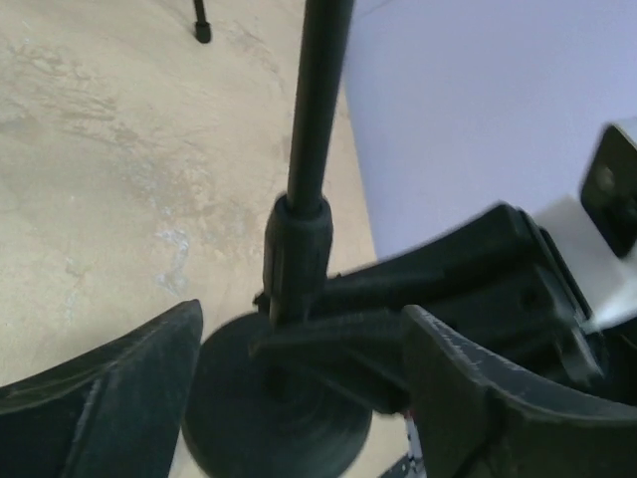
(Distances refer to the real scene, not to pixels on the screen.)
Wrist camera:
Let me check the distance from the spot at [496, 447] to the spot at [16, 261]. 11.3 inches
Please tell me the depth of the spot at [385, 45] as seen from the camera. 28.6 inches
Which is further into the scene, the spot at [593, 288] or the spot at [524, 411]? The spot at [593, 288]
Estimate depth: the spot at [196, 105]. 16.4 inches
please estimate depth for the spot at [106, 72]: 13.5 inches
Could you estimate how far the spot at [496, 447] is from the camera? 2.9 inches
